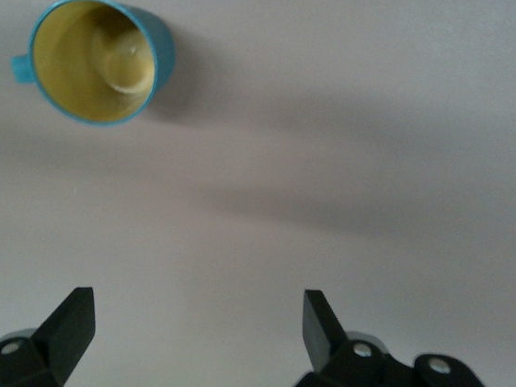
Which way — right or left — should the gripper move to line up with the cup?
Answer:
Left.
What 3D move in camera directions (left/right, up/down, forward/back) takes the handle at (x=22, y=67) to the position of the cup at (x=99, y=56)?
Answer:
Right: 2.8 centimetres, then up: 3.1 centimetres, then forward: 7.4 centimetres.
